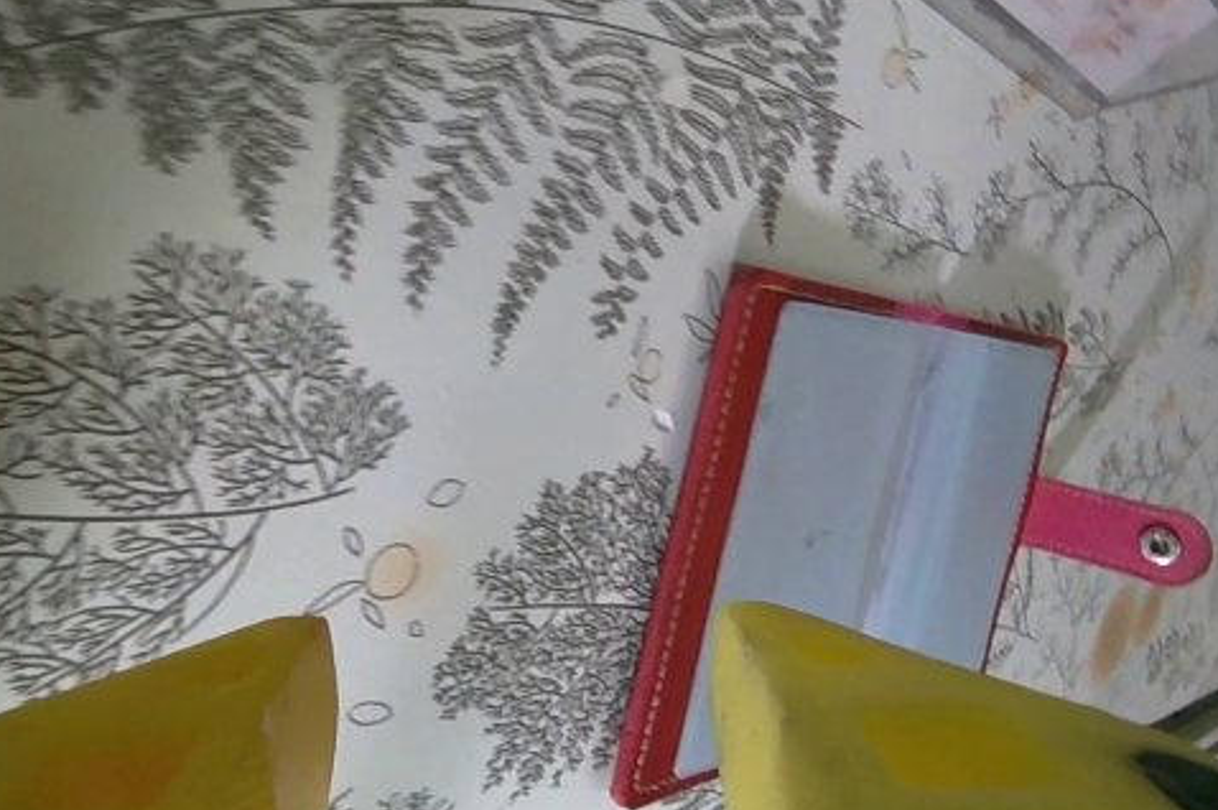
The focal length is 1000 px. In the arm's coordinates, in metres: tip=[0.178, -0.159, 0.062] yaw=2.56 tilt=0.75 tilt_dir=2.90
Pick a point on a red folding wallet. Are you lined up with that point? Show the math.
Red folding wallet: at (867, 490)
Where the gripper would land, going straight down: (272, 496)
Error right in the picture ≈ 0.134 m
Error up in the picture ≈ -0.036 m
Picture right, in the arm's axes = (cos(yaw), sin(yaw)) = (cos(2.56), sin(2.56)) = (-0.836, 0.549)
Picture up, in the arm's axes = (-sin(yaw), cos(yaw)) = (-0.549, -0.836)
Move = error right × picture right + error up × picture up = 0.134 × (-0.836, 0.549) + (-0.036) × (-0.549, -0.836) = (-0.092, 0.104) m
Goal = tip + move = (0.178, -0.159) + (-0.092, 0.104) = (0.086, -0.055) m
Length of the move = √((-0.092)² + 0.104²) = 0.139 m
Lined up (within 0.02 m)? 0.139 ≥ 0.02, so no
